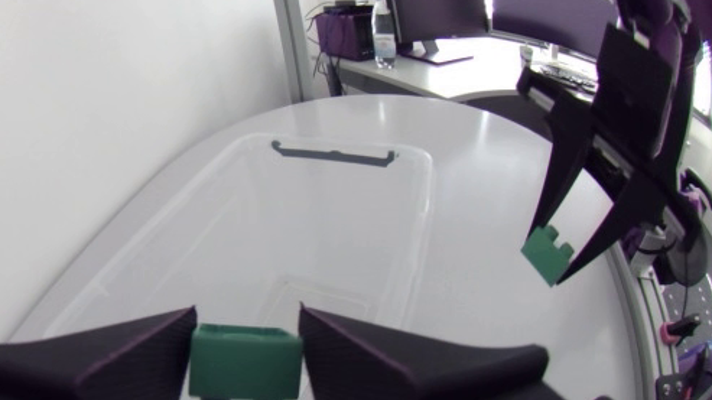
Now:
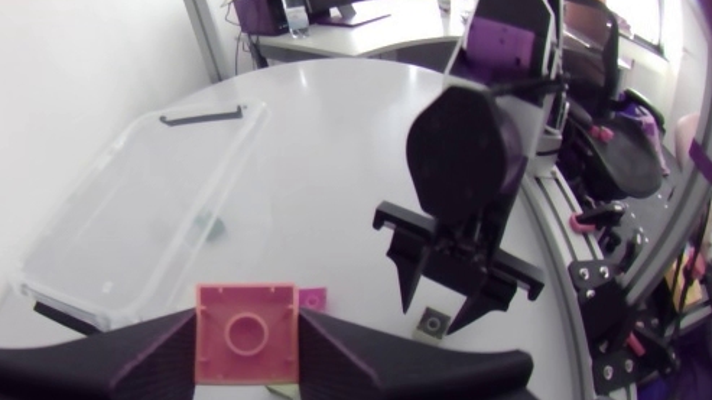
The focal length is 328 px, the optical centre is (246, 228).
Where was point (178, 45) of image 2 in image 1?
[255, 57]
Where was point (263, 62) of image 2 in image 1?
[338, 88]
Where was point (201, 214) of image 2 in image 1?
hidden
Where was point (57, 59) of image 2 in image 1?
[126, 48]
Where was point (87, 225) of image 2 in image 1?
[160, 282]
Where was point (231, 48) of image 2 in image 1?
[310, 68]
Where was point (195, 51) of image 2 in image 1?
[271, 66]
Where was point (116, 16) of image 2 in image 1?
[196, 13]
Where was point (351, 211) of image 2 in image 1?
[473, 293]
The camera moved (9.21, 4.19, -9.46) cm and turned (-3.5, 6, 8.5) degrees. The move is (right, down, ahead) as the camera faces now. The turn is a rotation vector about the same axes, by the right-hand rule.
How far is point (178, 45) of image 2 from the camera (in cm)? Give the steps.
In image 1: (255, 57)
Lens distortion: too large to triangulate
Estimated depth ~ 109.7 cm
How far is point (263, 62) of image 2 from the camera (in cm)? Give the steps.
In image 1: (338, 88)
Lens distortion: too large to triangulate
Estimated depth ~ 140.3 cm
